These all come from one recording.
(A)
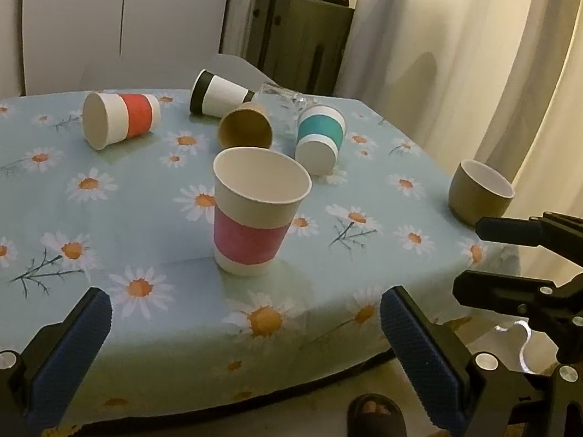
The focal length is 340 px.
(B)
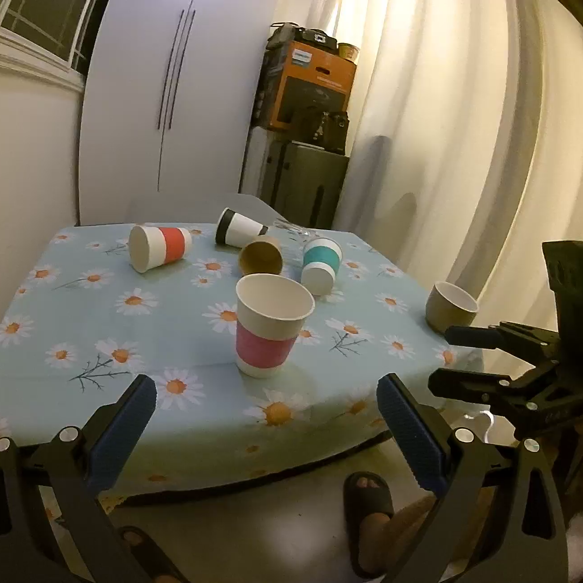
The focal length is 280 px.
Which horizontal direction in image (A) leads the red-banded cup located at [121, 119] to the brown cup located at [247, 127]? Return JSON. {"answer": "right"}
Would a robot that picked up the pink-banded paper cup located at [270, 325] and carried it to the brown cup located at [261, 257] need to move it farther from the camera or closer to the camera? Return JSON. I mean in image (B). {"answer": "farther"}
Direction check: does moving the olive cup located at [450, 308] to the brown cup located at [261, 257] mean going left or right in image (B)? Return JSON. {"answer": "left"}
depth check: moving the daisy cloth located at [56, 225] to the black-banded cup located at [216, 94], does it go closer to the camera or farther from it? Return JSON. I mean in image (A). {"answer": "farther"}
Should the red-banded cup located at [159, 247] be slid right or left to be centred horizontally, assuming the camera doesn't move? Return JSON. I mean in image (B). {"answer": "right"}
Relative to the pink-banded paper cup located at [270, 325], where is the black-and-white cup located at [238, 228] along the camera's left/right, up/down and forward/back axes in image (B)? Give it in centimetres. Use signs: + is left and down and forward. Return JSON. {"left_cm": 5.8, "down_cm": -15.7, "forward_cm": 27.0}
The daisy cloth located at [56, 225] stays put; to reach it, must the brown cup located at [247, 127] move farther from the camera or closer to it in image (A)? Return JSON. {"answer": "closer"}
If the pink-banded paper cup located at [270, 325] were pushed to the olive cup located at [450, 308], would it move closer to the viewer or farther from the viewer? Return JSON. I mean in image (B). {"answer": "farther"}
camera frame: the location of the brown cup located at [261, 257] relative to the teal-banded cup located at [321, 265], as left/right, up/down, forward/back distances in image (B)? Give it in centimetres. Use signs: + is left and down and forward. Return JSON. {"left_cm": 9.3, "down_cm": -1.5, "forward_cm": 1.9}
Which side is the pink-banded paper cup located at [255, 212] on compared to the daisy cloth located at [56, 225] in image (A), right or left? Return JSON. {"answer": "right"}
